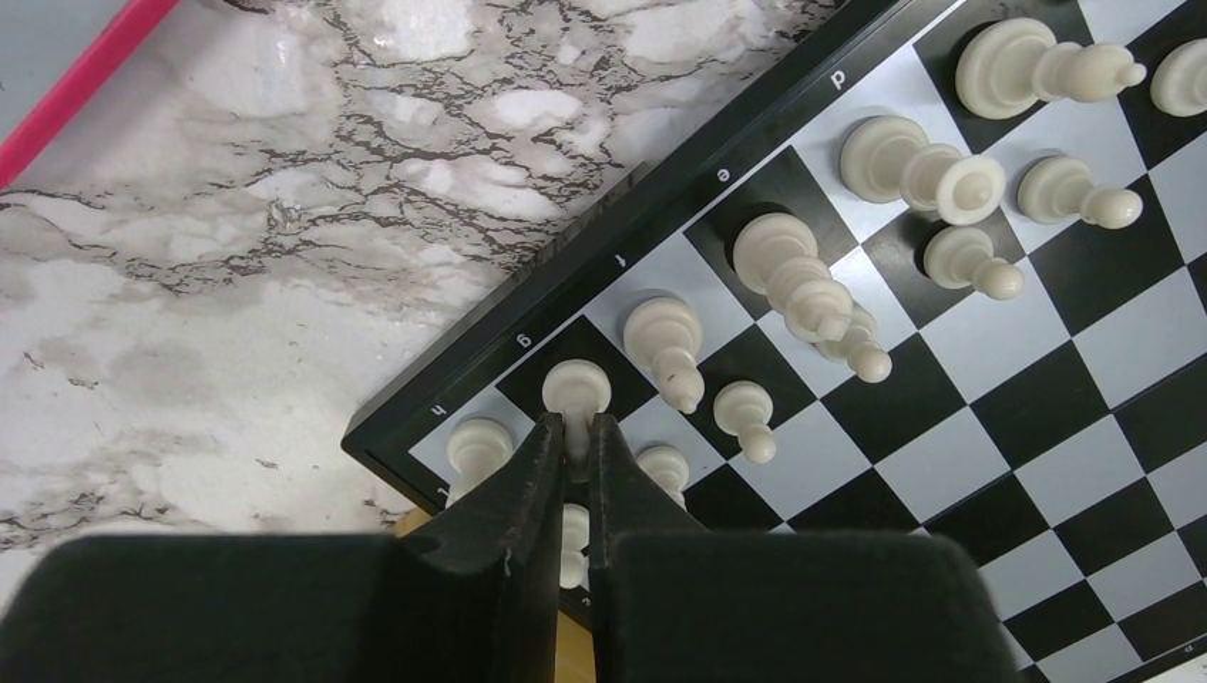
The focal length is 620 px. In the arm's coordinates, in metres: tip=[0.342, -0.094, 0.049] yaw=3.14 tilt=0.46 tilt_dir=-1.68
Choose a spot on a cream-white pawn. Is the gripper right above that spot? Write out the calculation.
Cream-white pawn: pixel (1058, 191)
Spot straight below the gripper: (578, 401)
Error right in the picture ≈ 0.111 m
Error up in the picture ≈ 0.054 m
Picture right, in the arm's axes = (cos(yaw), sin(yaw)) = (cos(3.14), sin(3.14)) = (-1.000, 0.002)
Picture up, in the arm's axes = (-sin(yaw), cos(yaw)) = (-0.002, -1.000)
Move = error right × picture right + error up × picture up = 0.111 × (-1.000, 0.002) + 0.054 × (-0.002, -1.000) = (-0.111, -0.054) m
Goal = tip + move = (0.342, -0.094) + (-0.111, -0.054) = (0.231, -0.148) m
Length of the move = √((-0.111)² + (-0.054)²) = 0.123 m
Lined up (within 0.02 m)? 0.123 ≥ 0.02, so no
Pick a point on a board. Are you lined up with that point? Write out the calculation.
Board: pixel (1019, 447)
Spot straight below the gripper: (578, 401)
Error right in the picture ≈ 0.132 m
Error up in the picture ≈ -0.024 m
Picture right, in the arm's axes = (cos(yaw), sin(yaw)) = (cos(3.14), sin(3.14)) = (-1.000, 0.002)
Picture up, in the arm's axes = (-sin(yaw), cos(yaw)) = (-0.002, -1.000)
Move = error right × picture right + error up × picture up = 0.132 × (-1.000, 0.002) + (-0.024) × (-0.002, -1.000) = (-0.132, 0.024) m
Goal = tip + move = (0.342, -0.094) + (-0.132, 0.024) = (0.210, -0.070) m
Length of the move = √((-0.132)² + 0.024²) = 0.134 m
Lined up (within 0.02 m)? 0.134 ≥ 0.02, so no
